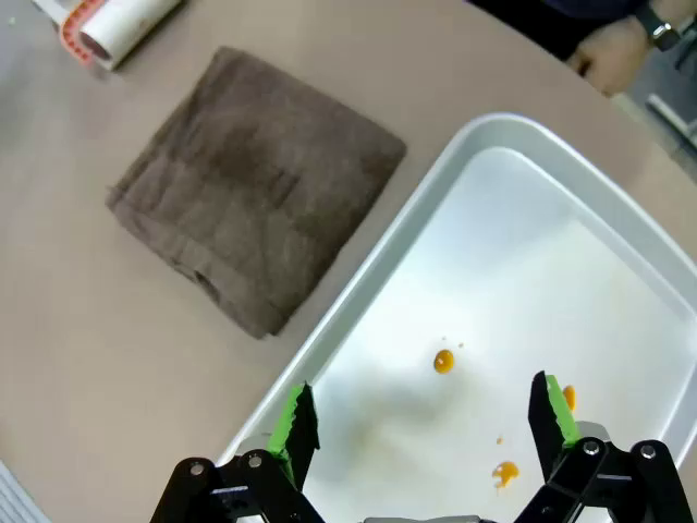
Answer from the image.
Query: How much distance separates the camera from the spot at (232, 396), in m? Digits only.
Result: 0.239
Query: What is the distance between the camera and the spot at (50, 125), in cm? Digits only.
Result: 27.9
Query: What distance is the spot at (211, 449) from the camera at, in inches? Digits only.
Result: 9.2
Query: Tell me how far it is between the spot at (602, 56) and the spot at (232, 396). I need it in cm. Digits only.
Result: 47.3
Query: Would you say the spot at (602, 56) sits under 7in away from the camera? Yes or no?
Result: No.
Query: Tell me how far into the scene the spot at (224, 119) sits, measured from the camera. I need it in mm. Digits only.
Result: 258
